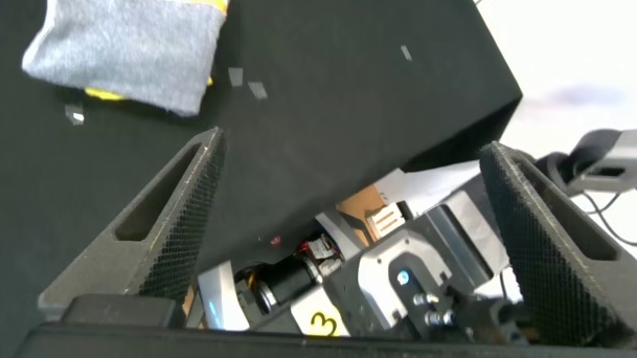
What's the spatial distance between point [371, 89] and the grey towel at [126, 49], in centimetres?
38.6
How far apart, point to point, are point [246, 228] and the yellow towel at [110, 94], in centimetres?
22.8
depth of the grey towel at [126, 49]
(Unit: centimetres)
35.8
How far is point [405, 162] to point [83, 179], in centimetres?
46.8
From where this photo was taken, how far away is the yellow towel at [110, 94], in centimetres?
39.3
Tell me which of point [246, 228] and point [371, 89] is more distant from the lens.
point [371, 89]
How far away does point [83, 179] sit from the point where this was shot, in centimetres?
38.1
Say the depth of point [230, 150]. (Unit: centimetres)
46.4
